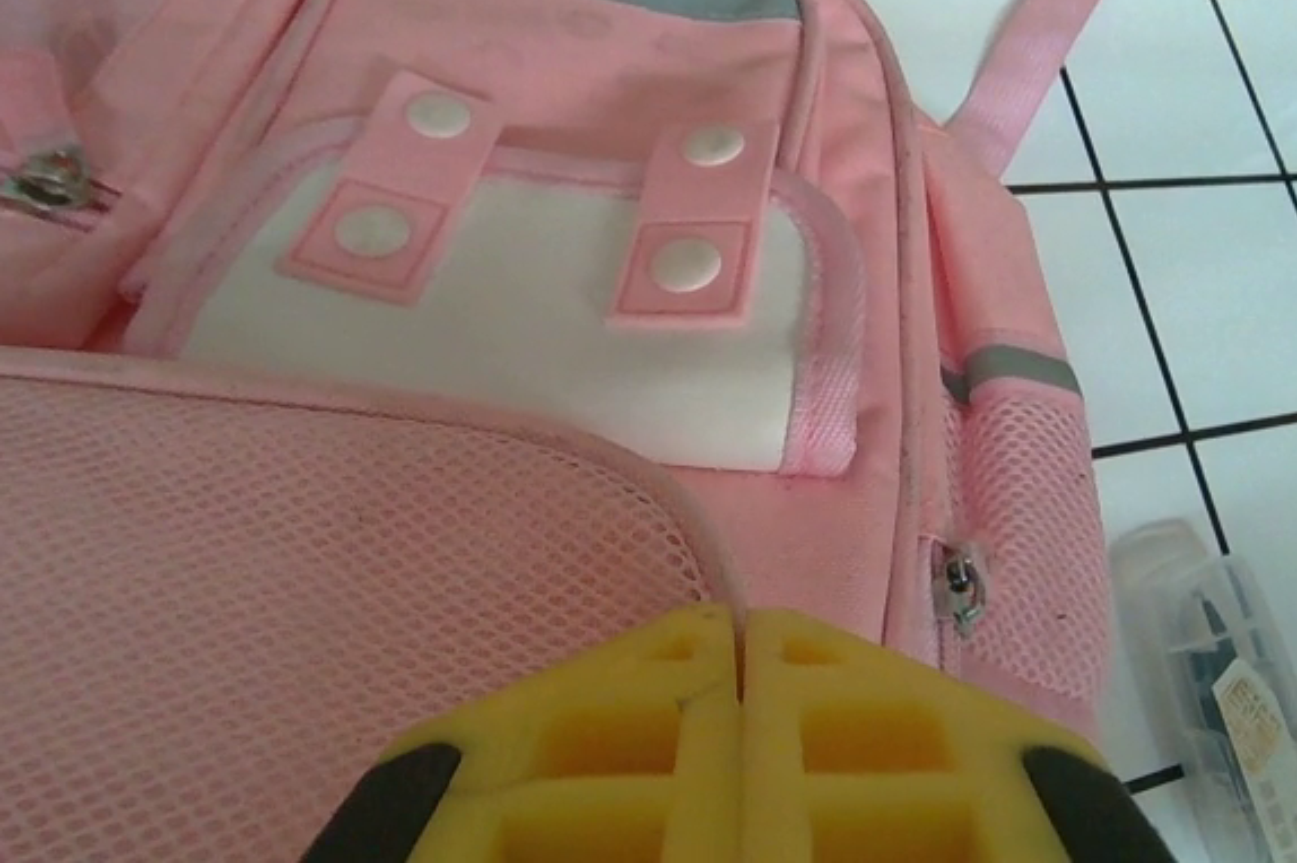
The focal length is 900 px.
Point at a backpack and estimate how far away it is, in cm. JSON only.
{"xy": [459, 186], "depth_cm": 20.0}
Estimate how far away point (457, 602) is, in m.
0.120
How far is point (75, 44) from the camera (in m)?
0.214
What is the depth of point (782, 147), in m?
0.221
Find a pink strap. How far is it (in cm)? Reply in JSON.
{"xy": [1042, 28], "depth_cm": 36.5}
